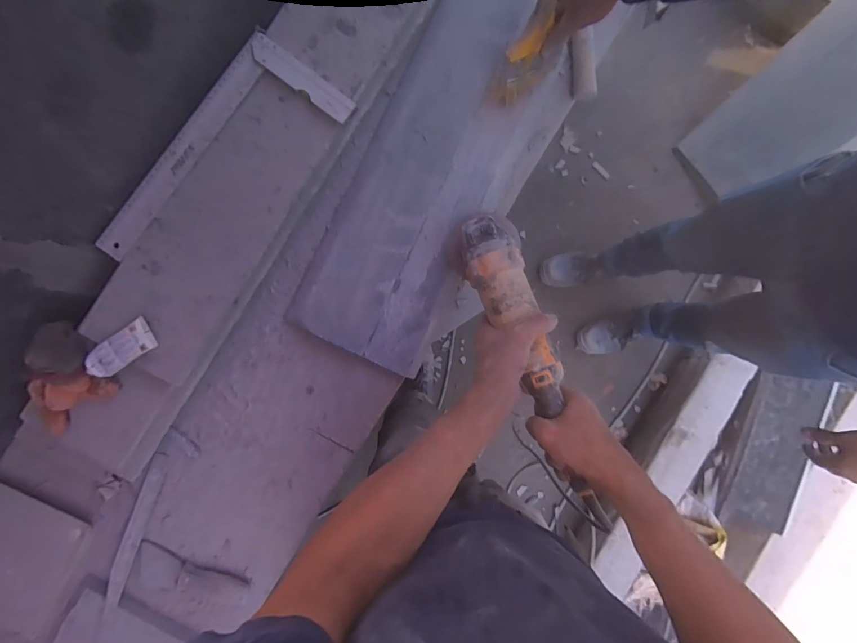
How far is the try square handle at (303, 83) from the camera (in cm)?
53.6
